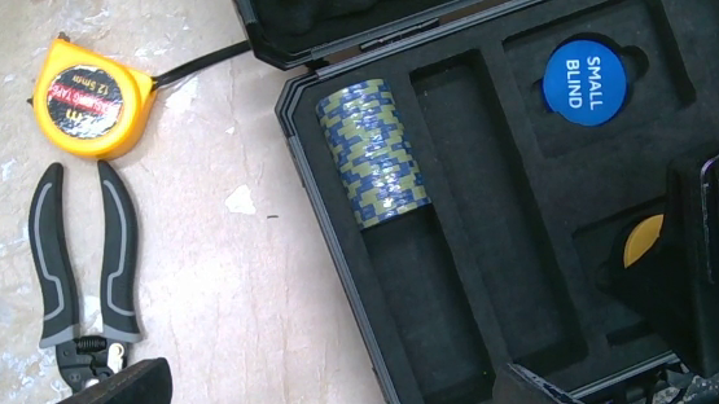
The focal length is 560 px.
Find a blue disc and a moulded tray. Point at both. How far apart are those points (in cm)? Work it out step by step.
Blue disc: pixel (583, 82), depth ≈ 31.1 cm
Moulded tray: pixel (529, 291), depth ≈ 31.4 cm
Difference in the image plane ≈ 12.1 cm
Depth difference = 31.4 − 31.1 = 0.3 cm
Total distance = √(difference in the image plane² + depth difference²) = √(12.1² + 0.3²) = 12.1 cm
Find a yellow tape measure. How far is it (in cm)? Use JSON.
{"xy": [92, 100], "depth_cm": 30.3}
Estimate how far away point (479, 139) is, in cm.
30.8
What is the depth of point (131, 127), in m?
0.308
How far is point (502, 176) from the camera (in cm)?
30.8
